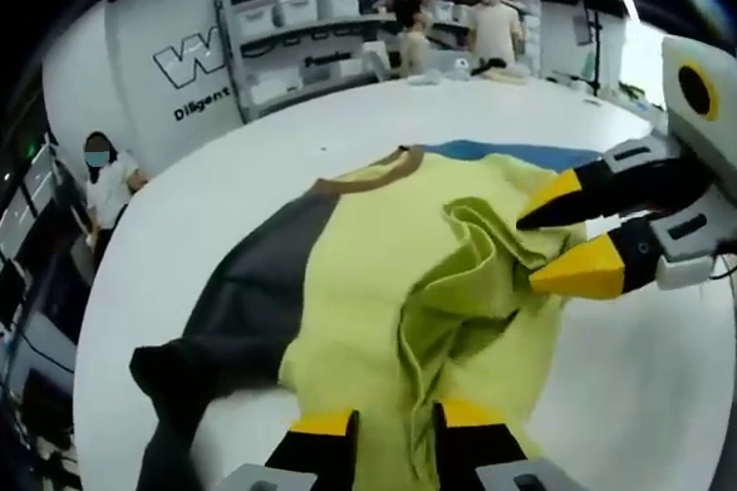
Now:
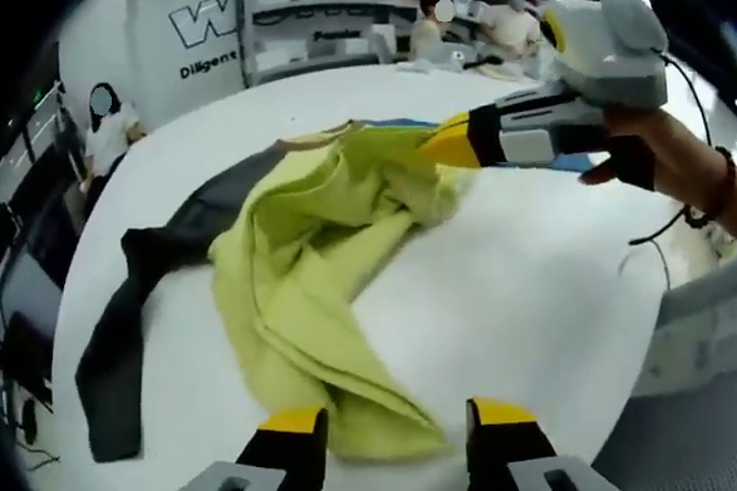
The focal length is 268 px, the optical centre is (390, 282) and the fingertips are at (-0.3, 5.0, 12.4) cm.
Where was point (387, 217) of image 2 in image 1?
[530, 296]
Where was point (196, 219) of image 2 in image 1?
[233, 307]
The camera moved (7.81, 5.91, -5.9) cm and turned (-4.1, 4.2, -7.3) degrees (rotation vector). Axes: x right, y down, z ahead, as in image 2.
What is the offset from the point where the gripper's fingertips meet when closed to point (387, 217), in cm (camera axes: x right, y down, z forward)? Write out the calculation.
In image 1: (530, 296)
Lens distortion: too large to triangulate
Depth: about 21.3 cm
Right of the camera = (x - centre x) * depth / focal length = (387 - 390) * 21.3 / 268 = -0.2 cm
Down from the camera = (y - centre y) * depth / focal length = (217 - 282) * 21.3 / 268 = -5.2 cm
Offset = (right, down, depth) - fingertips = (-0.2, -5.2, 21.3) - (-0.3, 5.0, 12.4) = (0.1, -10.2, 8.9) cm
Between the fingers? no
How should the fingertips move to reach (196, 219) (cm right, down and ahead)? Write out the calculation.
In image 1: (233, 307)
Lens distortion: too large to triangulate
Depth: about 22.0 cm
Right of the camera: about -20.4 cm
Down from the camera: about -6.6 cm
Offset = (right, down, depth) - fingertips = (-20.4, -6.6, 22.0) - (-0.3, 5.0, 12.4) = (-20.1, -11.6, 9.6) cm
Between the fingers? no
